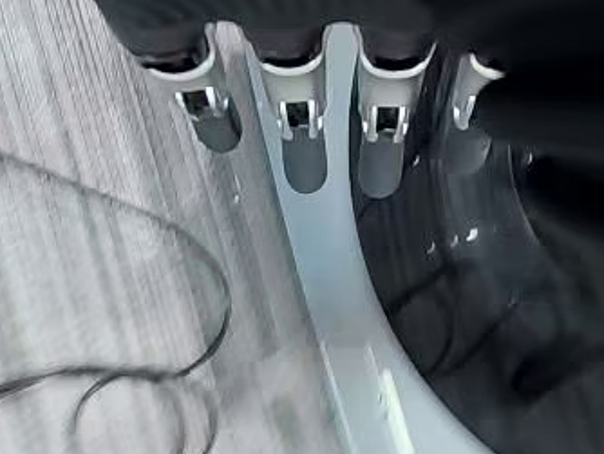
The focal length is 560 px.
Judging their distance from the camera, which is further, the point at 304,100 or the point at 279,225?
the point at 279,225

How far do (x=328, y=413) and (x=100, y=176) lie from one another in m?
0.394

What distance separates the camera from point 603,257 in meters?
0.069

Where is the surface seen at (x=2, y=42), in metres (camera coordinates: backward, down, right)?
(-0.599, -0.180, -0.290)

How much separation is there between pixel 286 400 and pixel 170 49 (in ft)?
2.026

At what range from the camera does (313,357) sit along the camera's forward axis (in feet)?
2.365

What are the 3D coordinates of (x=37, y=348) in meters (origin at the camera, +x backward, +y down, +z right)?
(-0.574, 0.118, -0.253)

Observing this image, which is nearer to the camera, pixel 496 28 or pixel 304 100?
pixel 496 28

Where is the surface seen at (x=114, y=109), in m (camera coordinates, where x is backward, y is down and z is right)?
(-0.640, -0.125, -0.199)

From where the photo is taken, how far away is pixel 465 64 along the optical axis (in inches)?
5.73

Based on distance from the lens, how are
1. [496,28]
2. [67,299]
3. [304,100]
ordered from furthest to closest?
1. [67,299]
2. [304,100]
3. [496,28]

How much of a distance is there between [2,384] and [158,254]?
0.188m

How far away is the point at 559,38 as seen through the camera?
0.199ft

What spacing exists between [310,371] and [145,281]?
234 millimetres

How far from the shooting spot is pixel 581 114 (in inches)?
2.43

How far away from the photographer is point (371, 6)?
83 millimetres

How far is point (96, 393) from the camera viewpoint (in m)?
0.593

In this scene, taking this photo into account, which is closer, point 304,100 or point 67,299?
point 304,100

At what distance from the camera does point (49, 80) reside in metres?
0.614

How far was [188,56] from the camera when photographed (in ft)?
0.457

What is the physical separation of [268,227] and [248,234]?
3.0 cm

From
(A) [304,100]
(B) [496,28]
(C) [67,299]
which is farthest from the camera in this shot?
(C) [67,299]

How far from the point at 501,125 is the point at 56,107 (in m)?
0.612
